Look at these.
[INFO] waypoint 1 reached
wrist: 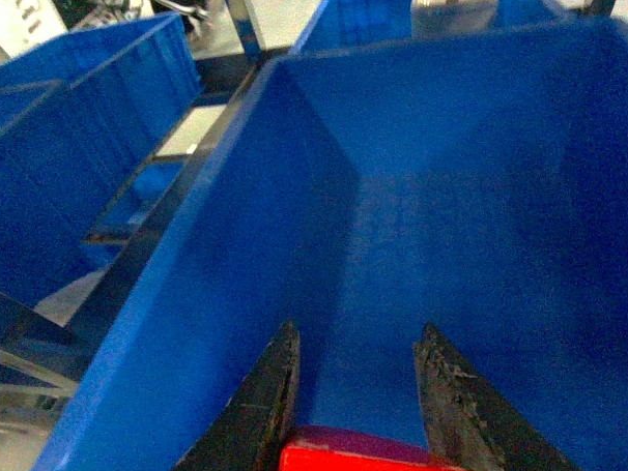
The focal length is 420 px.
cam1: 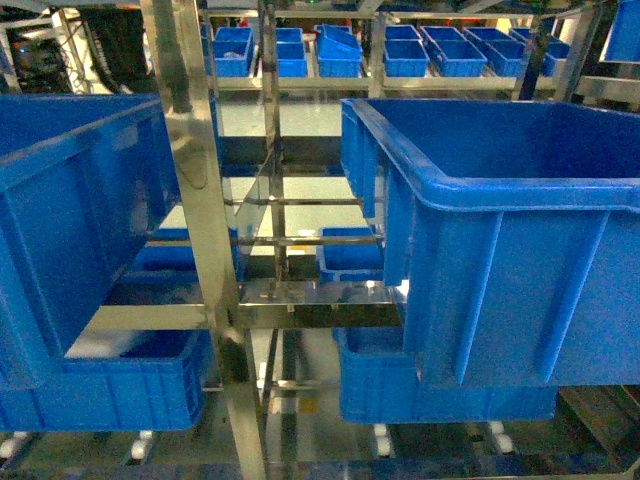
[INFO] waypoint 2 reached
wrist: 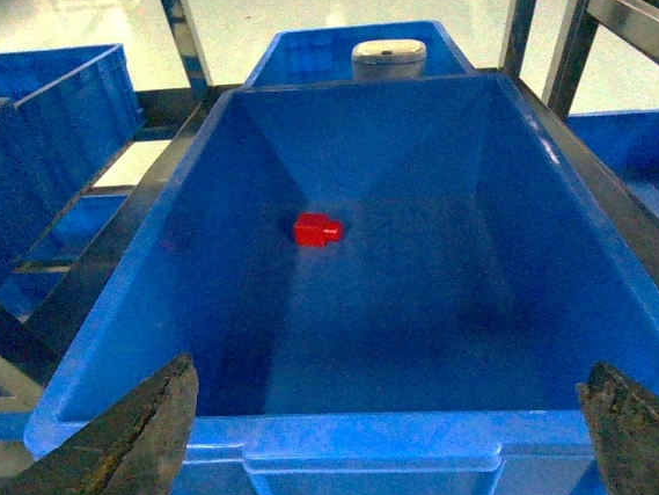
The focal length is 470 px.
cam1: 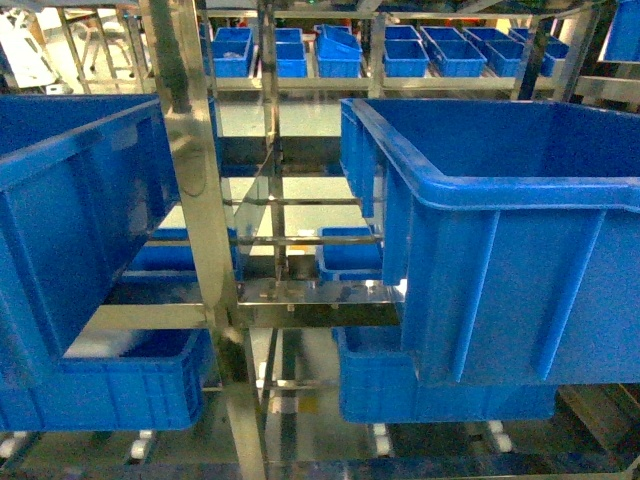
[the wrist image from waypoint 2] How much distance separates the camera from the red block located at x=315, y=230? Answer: 59.8 centimetres.
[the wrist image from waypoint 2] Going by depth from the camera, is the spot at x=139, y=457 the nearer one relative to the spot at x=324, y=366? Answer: Yes.
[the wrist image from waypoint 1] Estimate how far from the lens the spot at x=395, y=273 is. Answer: 43.9 centimetres.
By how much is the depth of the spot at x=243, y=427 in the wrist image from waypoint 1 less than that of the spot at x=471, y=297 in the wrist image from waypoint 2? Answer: 44.7 centimetres.
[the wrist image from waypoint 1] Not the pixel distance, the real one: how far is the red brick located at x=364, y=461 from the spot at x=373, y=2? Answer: 87.6 centimetres.
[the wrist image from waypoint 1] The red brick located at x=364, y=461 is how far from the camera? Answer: 6.9 centimetres.
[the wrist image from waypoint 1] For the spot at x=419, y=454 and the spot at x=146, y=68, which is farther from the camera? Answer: The spot at x=146, y=68.
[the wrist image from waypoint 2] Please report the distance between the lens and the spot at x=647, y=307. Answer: 26.0 centimetres.
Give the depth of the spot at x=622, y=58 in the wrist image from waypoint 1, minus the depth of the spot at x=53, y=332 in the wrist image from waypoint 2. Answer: -12.9 centimetres.
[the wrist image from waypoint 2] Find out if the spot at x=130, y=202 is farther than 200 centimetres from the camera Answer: No.
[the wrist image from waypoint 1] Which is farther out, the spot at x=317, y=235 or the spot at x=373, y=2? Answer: The spot at x=373, y=2.
